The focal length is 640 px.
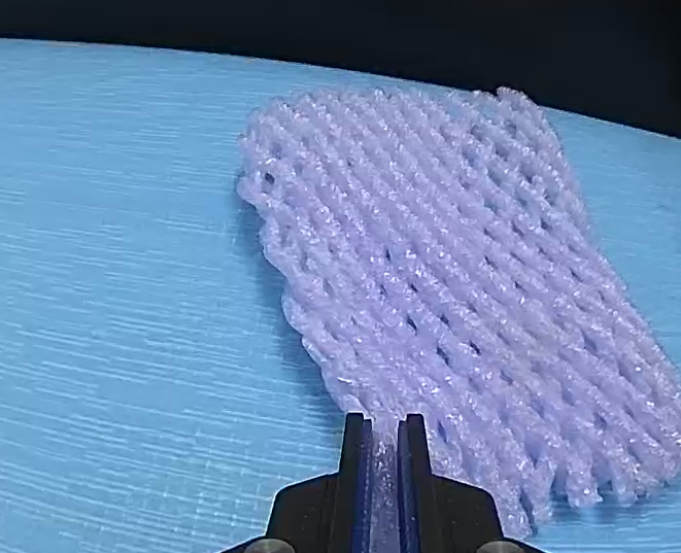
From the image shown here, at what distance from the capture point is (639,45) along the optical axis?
20.6 cm

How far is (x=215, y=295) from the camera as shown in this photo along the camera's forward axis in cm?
16.6

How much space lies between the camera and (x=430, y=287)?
6.11 inches

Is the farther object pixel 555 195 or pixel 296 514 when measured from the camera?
pixel 555 195

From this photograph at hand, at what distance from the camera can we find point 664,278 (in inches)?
7.17

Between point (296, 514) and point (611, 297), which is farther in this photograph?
point (611, 297)

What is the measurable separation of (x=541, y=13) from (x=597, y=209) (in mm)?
74

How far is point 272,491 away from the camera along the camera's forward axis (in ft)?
0.434

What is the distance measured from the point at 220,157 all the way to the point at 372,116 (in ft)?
0.166

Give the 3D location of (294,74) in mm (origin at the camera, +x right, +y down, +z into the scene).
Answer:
(-18, -77, 234)

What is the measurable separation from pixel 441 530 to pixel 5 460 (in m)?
0.103

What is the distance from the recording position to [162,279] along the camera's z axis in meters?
0.168

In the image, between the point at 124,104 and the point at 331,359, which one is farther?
the point at 124,104

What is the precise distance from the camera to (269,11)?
0.226 m

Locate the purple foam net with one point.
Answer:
[449, 283]

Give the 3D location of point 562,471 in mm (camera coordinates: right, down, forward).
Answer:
(48, 43, 129)

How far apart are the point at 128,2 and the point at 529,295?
19.2cm

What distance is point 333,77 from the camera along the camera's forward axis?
233 millimetres
